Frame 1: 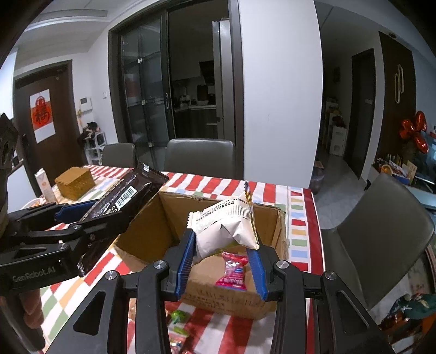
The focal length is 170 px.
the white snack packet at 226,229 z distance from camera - 3.9 inches
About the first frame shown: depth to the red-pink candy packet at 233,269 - 11.7 inches
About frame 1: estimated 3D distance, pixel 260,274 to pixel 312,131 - 52.1 inches
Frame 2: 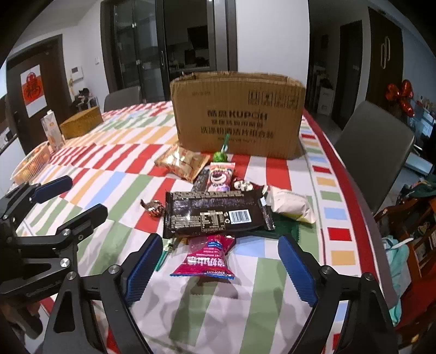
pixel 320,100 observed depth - 104.4 inches
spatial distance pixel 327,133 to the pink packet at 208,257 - 109.7 inches
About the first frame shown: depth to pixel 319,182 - 65.7 inches
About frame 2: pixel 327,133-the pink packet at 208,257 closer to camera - the pink packet at 208,257
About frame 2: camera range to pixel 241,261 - 6.9 inches
